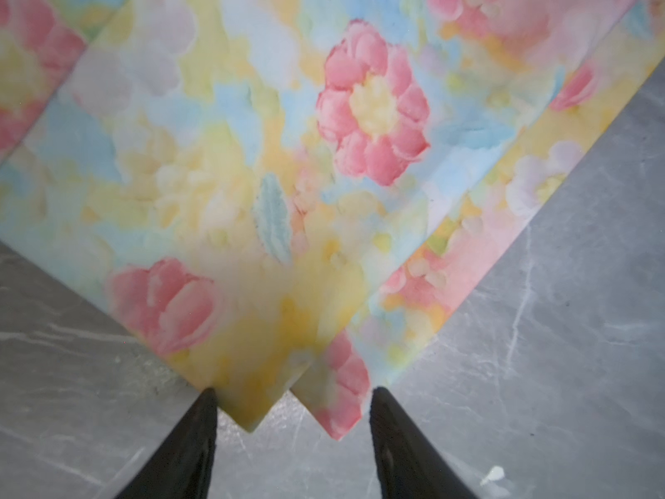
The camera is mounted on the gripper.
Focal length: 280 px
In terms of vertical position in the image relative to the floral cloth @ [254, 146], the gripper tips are further down.
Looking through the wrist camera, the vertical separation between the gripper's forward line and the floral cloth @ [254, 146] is 7.3 cm up.
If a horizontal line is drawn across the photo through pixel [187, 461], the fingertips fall above it.
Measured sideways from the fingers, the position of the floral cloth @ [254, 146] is 1.3 cm left.
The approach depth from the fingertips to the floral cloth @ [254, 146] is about 4.0 cm.
